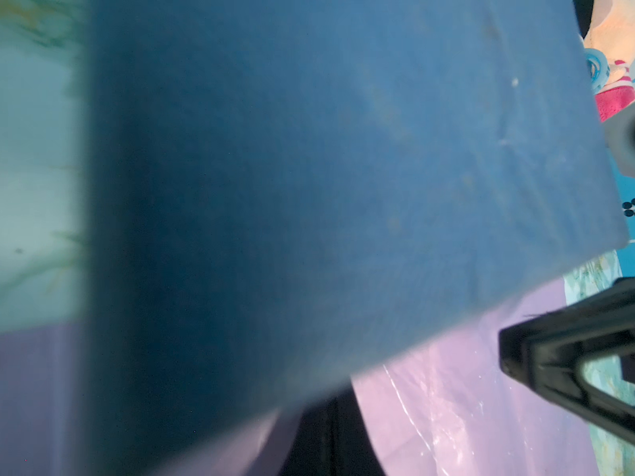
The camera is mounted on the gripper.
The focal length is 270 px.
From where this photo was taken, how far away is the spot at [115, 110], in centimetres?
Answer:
7.5 cm
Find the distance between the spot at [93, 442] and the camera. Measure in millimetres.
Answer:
69 mm
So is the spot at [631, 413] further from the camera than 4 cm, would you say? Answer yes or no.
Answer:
yes
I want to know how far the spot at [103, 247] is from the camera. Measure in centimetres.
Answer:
7.2 cm
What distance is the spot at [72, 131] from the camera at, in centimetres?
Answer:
7.1 cm
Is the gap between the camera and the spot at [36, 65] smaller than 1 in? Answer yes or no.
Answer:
no
